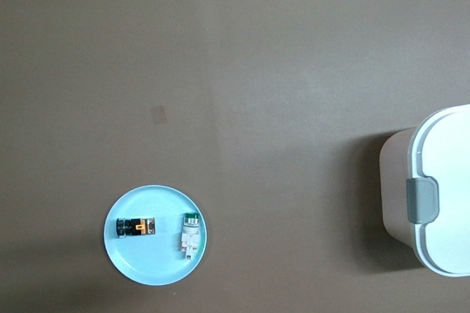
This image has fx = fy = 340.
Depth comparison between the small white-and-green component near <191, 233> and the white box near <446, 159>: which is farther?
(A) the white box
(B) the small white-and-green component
(B) the small white-and-green component
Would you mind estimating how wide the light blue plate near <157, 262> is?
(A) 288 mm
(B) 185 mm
(B) 185 mm
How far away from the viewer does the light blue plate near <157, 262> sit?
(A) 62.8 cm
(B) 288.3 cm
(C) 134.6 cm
(A) 62.8 cm
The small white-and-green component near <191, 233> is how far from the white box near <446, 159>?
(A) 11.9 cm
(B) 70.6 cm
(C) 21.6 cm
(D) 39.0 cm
(D) 39.0 cm
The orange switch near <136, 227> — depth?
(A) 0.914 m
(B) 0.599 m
(B) 0.599 m
